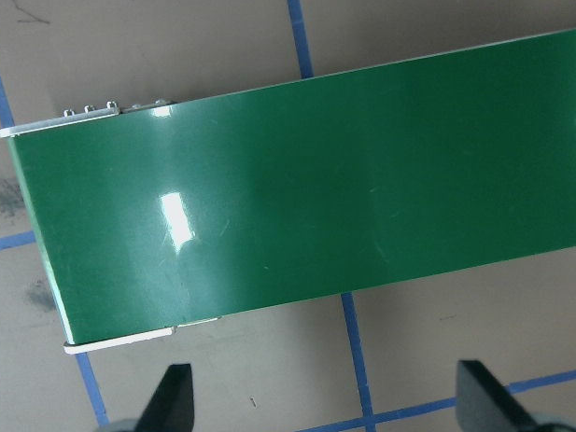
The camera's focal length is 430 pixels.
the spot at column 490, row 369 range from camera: 408 mm
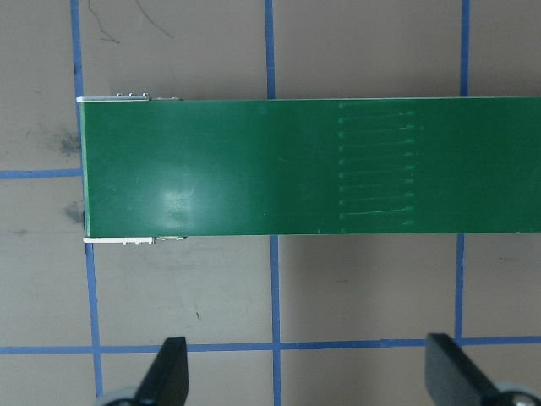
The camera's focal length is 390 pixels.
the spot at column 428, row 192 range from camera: 433 mm
